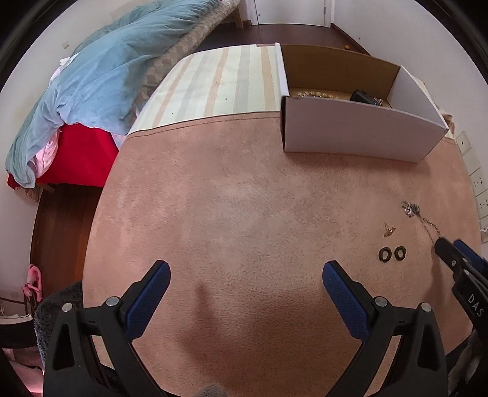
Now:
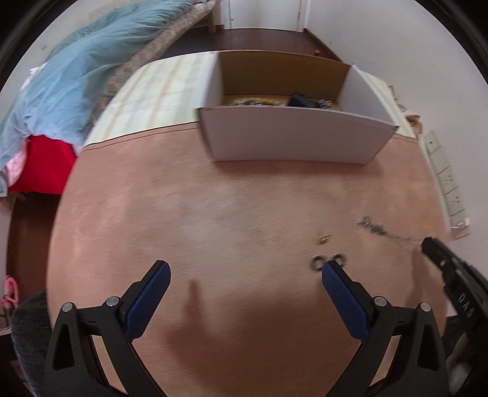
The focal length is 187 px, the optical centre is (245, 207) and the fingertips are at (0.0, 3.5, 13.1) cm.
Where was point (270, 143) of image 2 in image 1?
[343, 137]
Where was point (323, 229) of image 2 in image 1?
[387, 222]
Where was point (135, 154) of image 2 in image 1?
[193, 141]
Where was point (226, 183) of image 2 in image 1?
[300, 174]
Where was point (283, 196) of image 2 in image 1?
[353, 189]
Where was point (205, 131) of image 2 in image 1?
[284, 120]
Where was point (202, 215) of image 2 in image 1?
[278, 205]
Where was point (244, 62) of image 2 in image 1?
[304, 56]
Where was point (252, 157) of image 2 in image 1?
[323, 150]
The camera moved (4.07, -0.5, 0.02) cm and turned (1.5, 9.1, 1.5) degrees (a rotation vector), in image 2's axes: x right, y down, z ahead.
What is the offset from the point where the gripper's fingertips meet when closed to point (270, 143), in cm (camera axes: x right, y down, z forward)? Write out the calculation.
Match in image 1: (343, 137)
Lens distortion: too large to triangulate
Depth ~ 15.8 cm
Right of the camera ~ 2.3 cm
Down from the camera ~ -5.6 cm
Offset = (right, down, depth) - fingertips = (2.3, -5.6, 15.8) - (0.0, 3.5, 13.1) = (2.3, -9.1, 2.7) cm
Between the fingers? no
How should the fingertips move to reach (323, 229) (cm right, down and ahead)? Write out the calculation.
Match in image 1: (387, 222)
Lens distortion: too large to triangulate
Depth ~ 15.8 cm
Right of the camera ~ 7.1 cm
Down from the camera ~ 2.0 cm
Offset = (right, down, depth) - fingertips = (7.1, 2.0, 15.8) - (0.0, 3.5, 13.1) = (7.1, -1.5, 2.7) cm
Between the fingers? no
